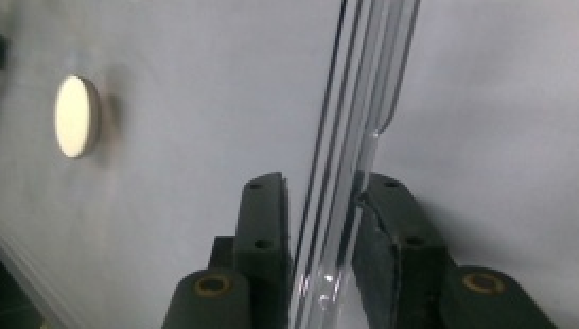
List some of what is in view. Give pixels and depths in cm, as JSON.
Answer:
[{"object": "knob", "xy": [77, 115], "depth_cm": 20.4}]

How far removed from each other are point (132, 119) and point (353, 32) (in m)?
0.118

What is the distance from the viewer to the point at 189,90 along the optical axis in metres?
0.166

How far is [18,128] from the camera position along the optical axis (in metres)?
0.277

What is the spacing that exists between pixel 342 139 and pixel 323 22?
1.18 inches

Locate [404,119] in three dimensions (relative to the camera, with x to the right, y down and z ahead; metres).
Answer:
(0.026, -0.010, 0.107)

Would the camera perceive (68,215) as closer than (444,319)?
No

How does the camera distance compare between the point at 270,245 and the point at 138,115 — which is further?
the point at 138,115

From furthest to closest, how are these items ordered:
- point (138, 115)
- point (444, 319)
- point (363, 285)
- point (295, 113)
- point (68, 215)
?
point (68, 215)
point (138, 115)
point (295, 113)
point (363, 285)
point (444, 319)

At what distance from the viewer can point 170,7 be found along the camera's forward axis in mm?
178

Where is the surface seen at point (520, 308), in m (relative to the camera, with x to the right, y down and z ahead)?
(0.030, 0.019, 0.060)

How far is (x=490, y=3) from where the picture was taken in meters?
0.101

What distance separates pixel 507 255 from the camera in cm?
9.4

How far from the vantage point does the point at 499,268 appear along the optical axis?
3.74 inches

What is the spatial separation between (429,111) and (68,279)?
195 millimetres

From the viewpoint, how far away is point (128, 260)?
188mm

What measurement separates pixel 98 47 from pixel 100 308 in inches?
4.72

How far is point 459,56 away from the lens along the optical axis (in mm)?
104
